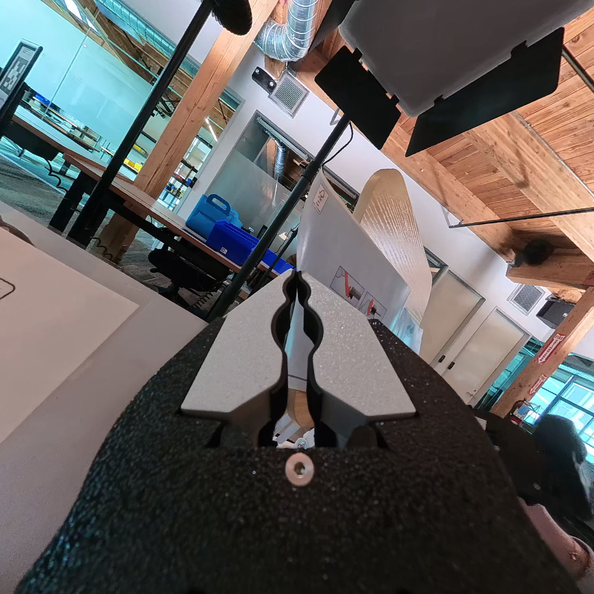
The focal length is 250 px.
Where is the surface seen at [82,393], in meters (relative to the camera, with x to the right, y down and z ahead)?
(-0.195, 0.088, 0.227)

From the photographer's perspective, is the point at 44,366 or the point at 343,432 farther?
the point at 44,366

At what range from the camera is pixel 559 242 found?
3640 mm

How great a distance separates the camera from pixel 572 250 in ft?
11.652

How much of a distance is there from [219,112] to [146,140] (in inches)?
56.64

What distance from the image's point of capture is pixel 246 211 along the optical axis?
371.7cm

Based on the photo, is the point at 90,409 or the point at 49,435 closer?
the point at 49,435

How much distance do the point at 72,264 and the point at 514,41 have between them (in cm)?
70.0

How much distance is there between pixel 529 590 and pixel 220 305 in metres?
0.550

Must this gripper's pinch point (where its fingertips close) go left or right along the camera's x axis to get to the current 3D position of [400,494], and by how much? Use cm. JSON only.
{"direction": "right", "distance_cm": 1.9}

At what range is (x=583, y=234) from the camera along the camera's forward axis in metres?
2.823

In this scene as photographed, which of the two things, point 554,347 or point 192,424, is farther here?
point 554,347

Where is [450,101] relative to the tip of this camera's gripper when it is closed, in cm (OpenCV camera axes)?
(24.8, -29.9, 25.0)

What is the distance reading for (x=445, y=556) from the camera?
0.040 meters

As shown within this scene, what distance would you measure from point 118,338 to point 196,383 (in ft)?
1.059

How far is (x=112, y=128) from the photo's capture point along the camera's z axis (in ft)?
11.187

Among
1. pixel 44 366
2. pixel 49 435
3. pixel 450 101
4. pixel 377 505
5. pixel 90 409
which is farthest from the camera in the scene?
pixel 450 101

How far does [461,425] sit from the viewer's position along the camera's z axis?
0.061 m

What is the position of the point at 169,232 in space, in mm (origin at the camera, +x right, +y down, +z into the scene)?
(-960, -487, 1874)

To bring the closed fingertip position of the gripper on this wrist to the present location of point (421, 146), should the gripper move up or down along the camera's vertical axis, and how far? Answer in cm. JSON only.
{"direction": "up", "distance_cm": 25.6}

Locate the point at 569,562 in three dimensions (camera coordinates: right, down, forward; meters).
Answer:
(0.311, 0.303, 0.285)

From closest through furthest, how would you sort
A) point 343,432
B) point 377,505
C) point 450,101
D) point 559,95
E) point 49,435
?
point 377,505 → point 343,432 → point 49,435 → point 450,101 → point 559,95

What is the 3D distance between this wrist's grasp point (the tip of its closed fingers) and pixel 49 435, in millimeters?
219

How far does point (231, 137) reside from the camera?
3397mm

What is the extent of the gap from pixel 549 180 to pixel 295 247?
2.907 meters

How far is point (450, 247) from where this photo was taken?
4070 mm

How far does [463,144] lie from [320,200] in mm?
4111
